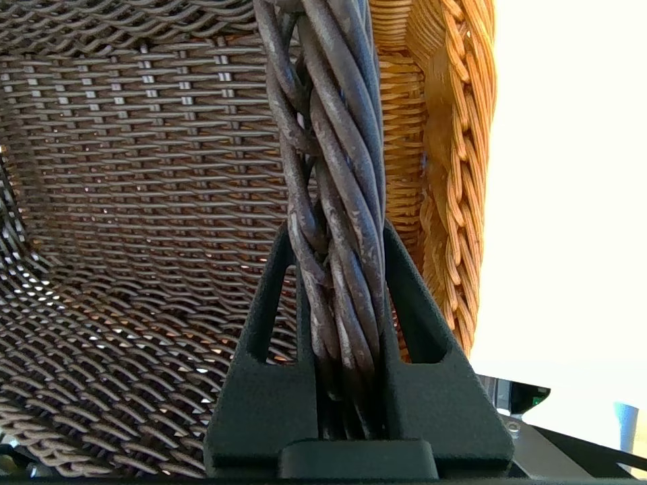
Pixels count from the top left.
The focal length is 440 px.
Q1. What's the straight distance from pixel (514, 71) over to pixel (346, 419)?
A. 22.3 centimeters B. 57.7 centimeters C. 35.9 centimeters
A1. A.

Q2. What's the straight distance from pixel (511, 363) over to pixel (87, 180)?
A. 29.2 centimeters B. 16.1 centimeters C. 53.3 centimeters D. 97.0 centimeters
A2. A.

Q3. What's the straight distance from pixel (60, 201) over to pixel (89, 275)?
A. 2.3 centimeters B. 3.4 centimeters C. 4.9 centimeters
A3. C.

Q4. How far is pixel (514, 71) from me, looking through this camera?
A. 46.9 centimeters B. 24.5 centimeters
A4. B.

